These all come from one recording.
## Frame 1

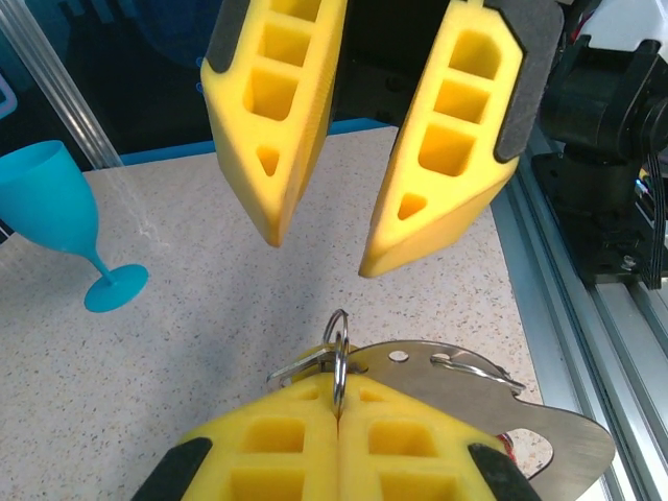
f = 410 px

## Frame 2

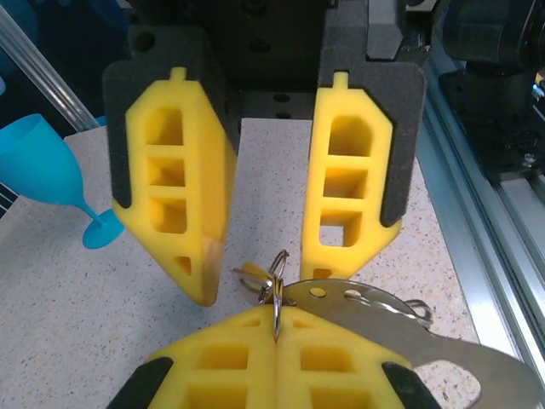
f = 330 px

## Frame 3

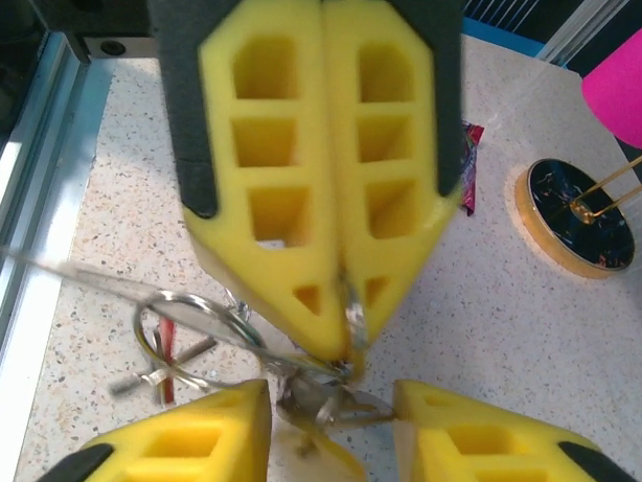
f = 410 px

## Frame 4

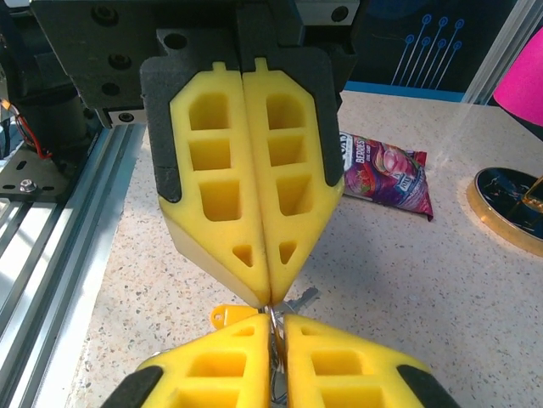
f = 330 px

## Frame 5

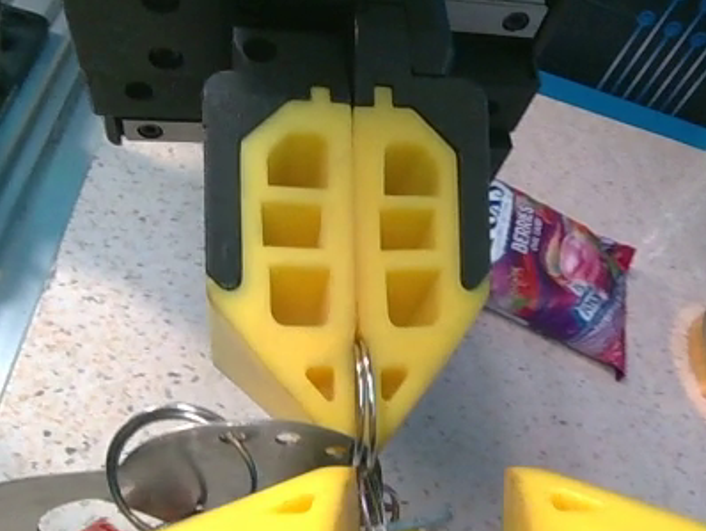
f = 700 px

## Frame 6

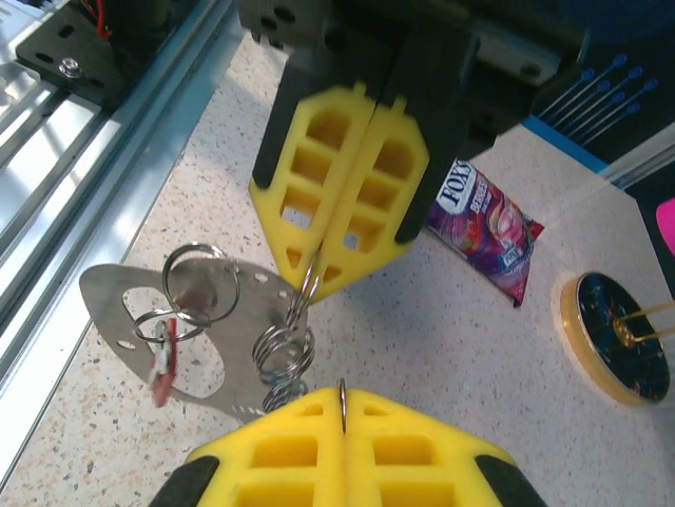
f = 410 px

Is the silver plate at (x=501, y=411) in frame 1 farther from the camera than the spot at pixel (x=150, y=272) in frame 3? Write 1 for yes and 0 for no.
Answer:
0
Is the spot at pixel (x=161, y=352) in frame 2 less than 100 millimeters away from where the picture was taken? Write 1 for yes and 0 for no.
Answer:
1
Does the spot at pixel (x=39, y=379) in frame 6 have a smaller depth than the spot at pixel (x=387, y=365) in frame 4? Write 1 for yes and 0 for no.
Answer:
0
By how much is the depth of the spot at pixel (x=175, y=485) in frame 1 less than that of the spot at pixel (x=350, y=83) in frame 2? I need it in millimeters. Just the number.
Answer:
26
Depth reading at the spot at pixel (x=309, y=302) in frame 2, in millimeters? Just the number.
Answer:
90
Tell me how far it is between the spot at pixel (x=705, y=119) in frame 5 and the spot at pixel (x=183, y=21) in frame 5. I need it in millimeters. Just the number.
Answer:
847
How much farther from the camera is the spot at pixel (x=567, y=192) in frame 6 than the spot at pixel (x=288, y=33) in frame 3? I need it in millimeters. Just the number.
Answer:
557
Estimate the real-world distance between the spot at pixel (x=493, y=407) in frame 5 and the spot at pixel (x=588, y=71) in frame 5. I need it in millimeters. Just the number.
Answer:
513
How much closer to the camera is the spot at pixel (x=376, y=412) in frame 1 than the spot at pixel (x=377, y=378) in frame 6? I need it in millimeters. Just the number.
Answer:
237
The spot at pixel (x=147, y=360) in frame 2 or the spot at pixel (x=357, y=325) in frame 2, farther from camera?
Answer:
spot at pixel (x=357, y=325) in frame 2
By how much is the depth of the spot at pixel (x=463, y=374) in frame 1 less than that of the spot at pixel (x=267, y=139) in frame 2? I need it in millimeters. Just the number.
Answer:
388
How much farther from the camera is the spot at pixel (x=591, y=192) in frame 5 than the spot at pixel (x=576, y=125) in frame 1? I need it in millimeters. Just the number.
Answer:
290
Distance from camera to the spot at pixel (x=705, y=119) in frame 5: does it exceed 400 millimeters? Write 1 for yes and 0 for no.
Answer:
1
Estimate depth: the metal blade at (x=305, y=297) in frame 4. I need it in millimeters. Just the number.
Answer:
297
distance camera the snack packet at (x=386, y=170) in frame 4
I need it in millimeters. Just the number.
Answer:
411
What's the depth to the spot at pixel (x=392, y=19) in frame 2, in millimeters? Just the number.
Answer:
78
